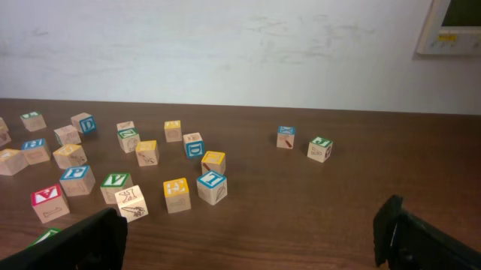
To grasp the cube @ (x=176, y=187), the gripper must open about 3 centimetres.
The cube @ (x=176, y=187) lies at roughly 32 centimetres from the camera.
